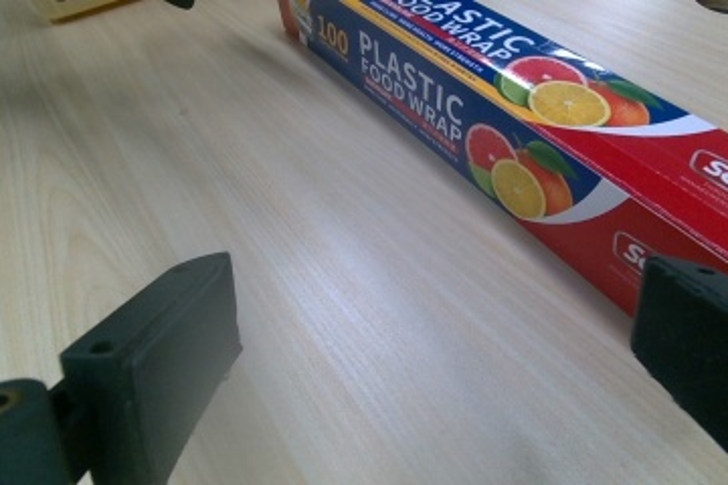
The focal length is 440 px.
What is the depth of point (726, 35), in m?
0.290
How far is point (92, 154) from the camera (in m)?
0.253
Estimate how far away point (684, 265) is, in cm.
8.2
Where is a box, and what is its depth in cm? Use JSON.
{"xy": [625, 180], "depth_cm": 14.8}
